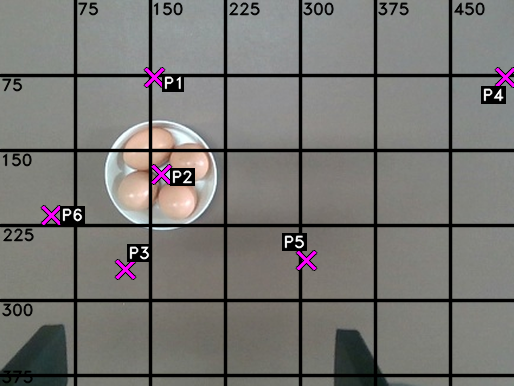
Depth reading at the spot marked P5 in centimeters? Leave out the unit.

56.4

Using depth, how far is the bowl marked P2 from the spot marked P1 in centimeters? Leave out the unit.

10.9

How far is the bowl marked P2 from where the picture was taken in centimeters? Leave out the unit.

51.5

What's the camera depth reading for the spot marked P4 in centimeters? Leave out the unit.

52.7

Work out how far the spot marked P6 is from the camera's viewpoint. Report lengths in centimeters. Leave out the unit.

53.2

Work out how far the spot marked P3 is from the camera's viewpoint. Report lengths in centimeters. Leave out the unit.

55.3

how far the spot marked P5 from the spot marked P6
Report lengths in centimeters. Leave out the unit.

30.9

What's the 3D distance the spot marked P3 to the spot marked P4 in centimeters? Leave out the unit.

49.7

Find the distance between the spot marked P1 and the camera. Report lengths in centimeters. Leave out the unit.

50.3

